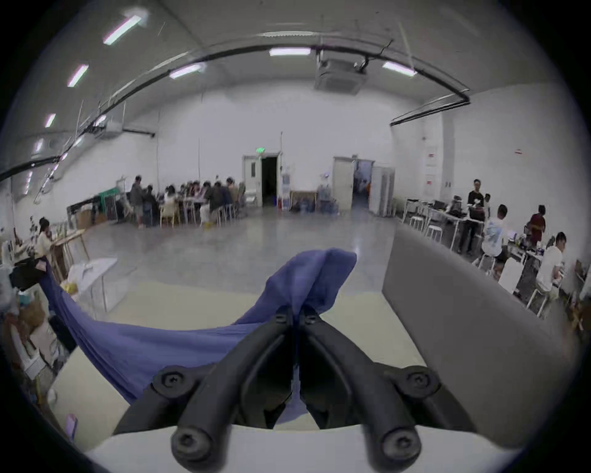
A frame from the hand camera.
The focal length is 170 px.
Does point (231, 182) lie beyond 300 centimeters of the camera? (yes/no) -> Yes
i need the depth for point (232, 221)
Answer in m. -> 5.06 meters
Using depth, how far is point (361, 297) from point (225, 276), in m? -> 1.87 meters
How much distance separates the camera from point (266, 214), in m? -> 6.00 meters
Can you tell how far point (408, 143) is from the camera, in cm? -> 595 centimeters
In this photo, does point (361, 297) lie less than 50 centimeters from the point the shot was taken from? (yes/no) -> No
